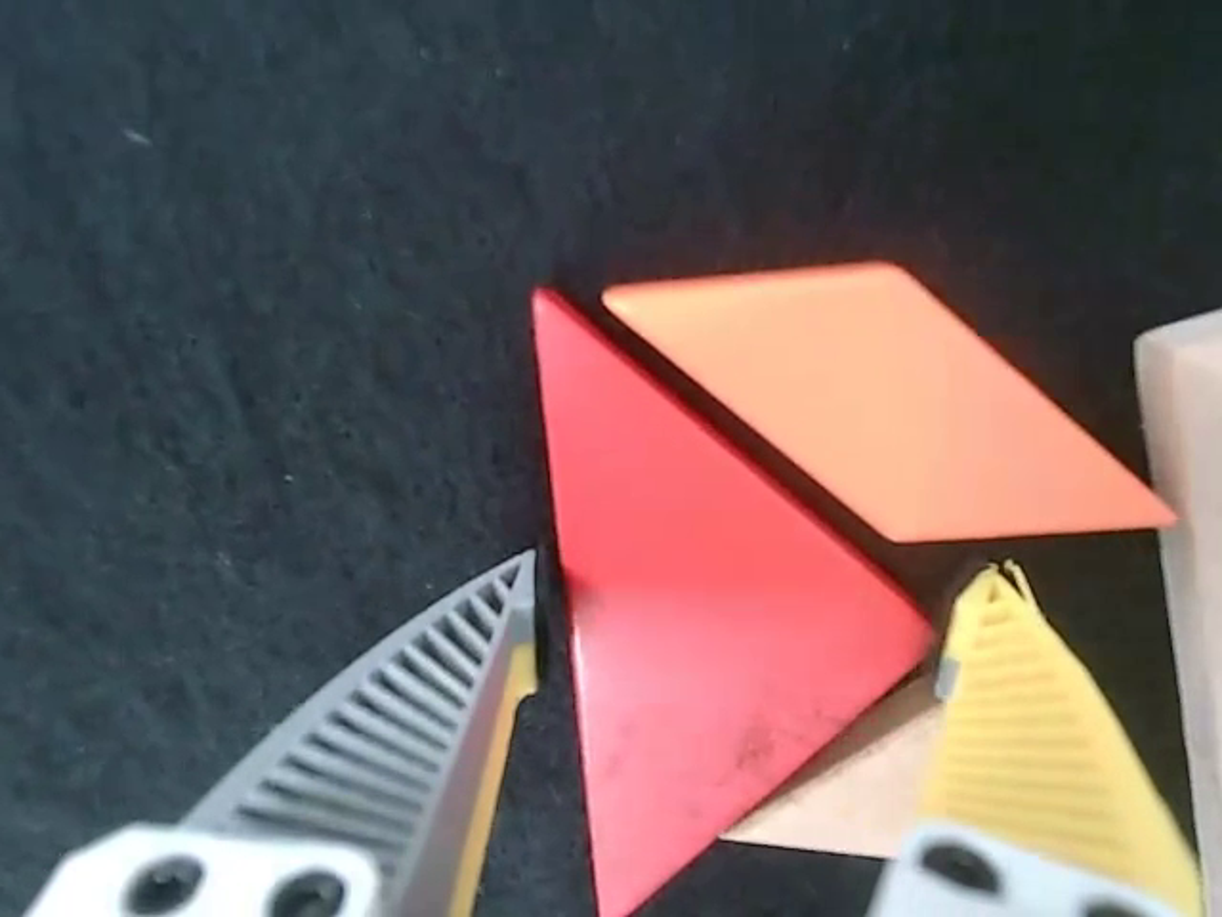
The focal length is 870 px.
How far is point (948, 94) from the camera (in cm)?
9.8
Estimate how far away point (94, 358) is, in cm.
11.2
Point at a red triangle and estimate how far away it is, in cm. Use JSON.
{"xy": [705, 633], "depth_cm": 11.0}
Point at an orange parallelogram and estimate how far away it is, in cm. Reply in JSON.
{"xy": [877, 402], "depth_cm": 10.3}
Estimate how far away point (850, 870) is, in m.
0.128
